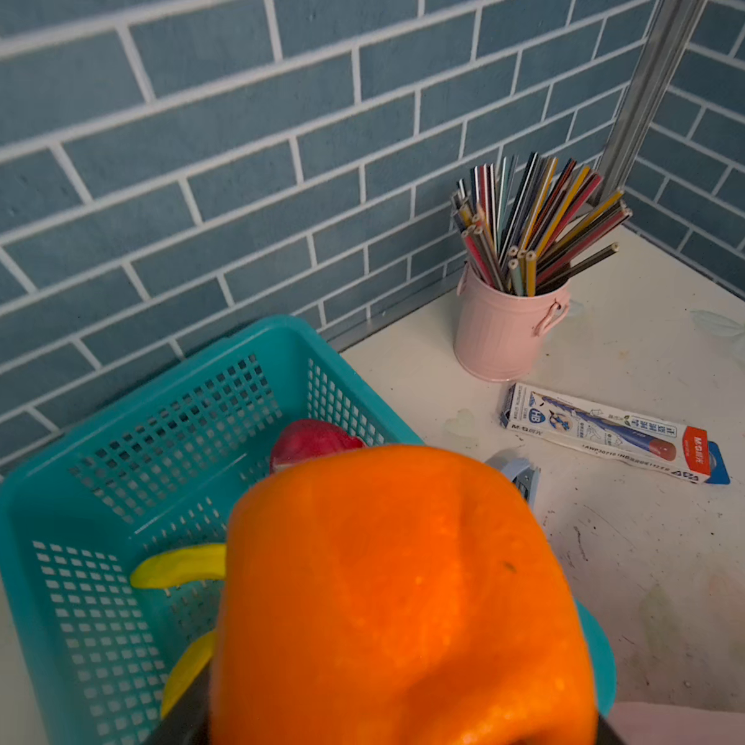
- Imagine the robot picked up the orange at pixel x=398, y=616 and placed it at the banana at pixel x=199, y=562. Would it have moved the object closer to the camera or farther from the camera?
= farther
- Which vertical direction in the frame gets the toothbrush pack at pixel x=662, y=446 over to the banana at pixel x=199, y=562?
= down
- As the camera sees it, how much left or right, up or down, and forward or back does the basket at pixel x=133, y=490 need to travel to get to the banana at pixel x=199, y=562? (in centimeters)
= right by 6.9, down by 4.9, back by 2.8
